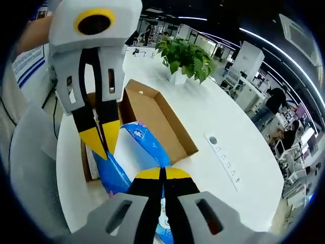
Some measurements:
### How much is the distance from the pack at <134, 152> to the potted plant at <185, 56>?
55.2 cm

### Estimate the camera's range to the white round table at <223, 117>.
56.1 cm

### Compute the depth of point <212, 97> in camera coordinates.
68.6 cm

